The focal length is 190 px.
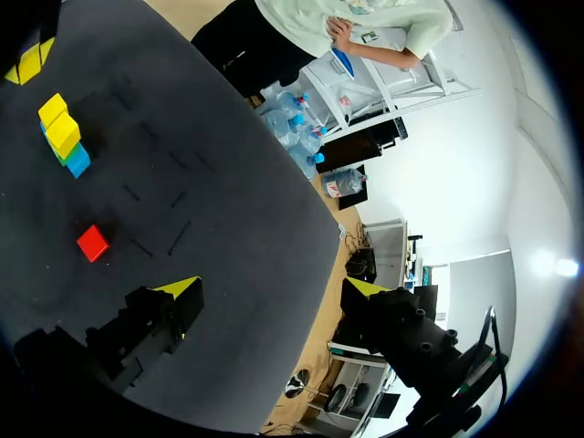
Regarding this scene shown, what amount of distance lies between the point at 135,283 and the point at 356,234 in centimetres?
241.9

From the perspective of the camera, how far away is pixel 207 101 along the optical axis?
0.30m

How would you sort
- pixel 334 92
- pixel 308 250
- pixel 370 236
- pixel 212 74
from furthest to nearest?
1. pixel 370 236
2. pixel 334 92
3. pixel 308 250
4. pixel 212 74

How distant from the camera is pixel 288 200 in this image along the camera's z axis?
0.42 meters

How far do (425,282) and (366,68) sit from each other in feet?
9.06

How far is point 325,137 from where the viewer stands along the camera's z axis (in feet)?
4.53

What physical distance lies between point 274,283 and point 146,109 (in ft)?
1.24

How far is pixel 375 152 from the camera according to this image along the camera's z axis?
1.48 m

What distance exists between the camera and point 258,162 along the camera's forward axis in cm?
36.9

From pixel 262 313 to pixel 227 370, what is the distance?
0.13m

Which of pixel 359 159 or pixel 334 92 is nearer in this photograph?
pixel 334 92

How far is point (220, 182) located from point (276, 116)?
93.6 centimetres

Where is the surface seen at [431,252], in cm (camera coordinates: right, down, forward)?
(222.7, 58.5, 213.1)

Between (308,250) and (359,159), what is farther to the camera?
(359,159)

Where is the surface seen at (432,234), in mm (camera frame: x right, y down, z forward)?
(2048, 302, 1971)

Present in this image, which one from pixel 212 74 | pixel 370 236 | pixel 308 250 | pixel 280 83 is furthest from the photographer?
pixel 370 236

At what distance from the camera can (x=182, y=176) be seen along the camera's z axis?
256 millimetres

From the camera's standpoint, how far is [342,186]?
177.9 centimetres

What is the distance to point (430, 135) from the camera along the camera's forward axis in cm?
131.0

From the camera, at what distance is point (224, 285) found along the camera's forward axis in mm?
277

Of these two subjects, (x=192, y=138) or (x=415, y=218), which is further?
(x=415, y=218)

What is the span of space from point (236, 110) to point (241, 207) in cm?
20.0

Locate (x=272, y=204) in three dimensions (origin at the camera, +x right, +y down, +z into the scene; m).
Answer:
(-0.013, -0.015, 0.380)
